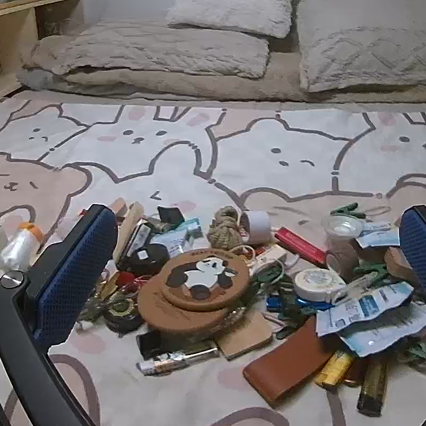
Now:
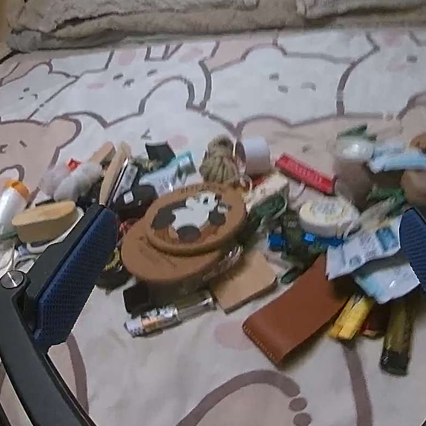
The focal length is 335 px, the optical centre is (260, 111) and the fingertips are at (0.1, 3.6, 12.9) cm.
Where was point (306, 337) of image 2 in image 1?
[296, 382]
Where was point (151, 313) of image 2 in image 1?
[162, 357]
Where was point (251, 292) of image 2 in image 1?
[250, 344]
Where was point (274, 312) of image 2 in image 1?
[270, 361]
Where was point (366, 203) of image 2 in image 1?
[353, 275]
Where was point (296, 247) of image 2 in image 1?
[291, 309]
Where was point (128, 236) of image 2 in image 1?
[143, 290]
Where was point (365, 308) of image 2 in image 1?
[347, 361]
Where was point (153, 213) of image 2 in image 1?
[167, 272]
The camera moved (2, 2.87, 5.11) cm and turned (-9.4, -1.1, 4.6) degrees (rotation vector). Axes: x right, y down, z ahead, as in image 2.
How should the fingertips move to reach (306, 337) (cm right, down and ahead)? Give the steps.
Same point in image 1: (296, 382)
Lens distortion: too large to triangulate
Depth by eye ~ 19.9 cm
Right of the camera ~ 3.3 cm
Down from the camera ~ 16.2 cm
Offset = (right, down, depth) - fingertips = (3.3, 16.2, 19.9) - (0.1, 3.6, 12.9) = (3.2, 12.6, 7.0) cm
Between the fingers? no
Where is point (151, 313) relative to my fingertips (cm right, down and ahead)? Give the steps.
Same point in image 1: (162, 357)
Lens distortion: large, but it mostly cancels out here
Corrected for the turn = (162, 357) rotated by (9.4, 1.1, -4.6) degrees = (194, 286)
Parallax in x = 194 - 151 = 43 px
Pixels from centre = 194 - 260 = -66 px
Depth = (focal length * move right - pixels from centre * move ahead) / parallax = (335 * 2 - (-66) * 5.11) / 43 = (670 - (-337.26)) / 43 = 1007.26 / 43 = 23.4 cm
Right of the camera ~ -9.2 cm
Down from the camera ~ 17.0 cm
Offset = (right, down, depth) - fingertips = (-9.2, 17.0, 23.4) - (0.1, 3.6, 12.9) = (-9.3, 13.4, 10.5) cm
Between the fingers? no
